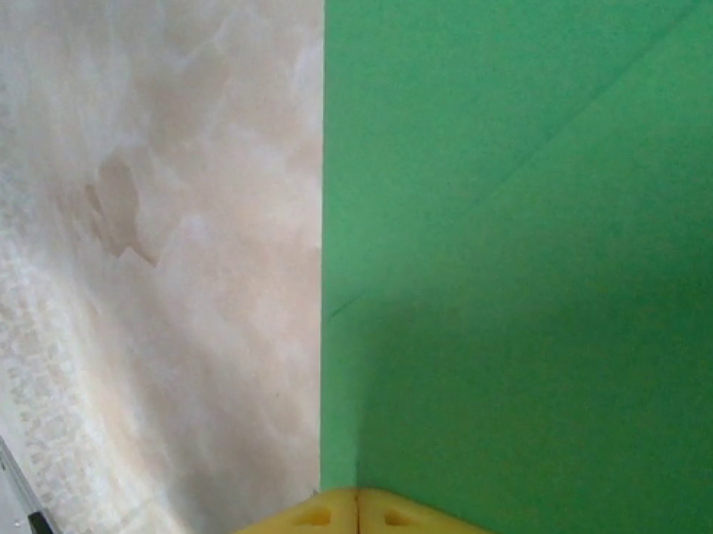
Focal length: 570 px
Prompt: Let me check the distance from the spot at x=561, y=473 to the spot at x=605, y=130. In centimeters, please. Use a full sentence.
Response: From the spot at x=561, y=473 to the spot at x=605, y=130 it is 3.8 centimeters.

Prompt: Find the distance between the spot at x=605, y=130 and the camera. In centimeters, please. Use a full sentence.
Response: The camera sees the spot at x=605, y=130 at a depth of 5.3 centimeters.

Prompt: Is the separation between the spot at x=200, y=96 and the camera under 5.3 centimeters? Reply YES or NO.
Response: NO

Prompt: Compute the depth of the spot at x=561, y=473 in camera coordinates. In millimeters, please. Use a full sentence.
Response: The depth of the spot at x=561, y=473 is 64 millimeters.

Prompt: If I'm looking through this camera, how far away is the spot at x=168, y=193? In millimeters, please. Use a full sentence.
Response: In camera coordinates, the spot at x=168, y=193 has a depth of 124 millimeters.

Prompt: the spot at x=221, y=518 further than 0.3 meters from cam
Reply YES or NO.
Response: NO

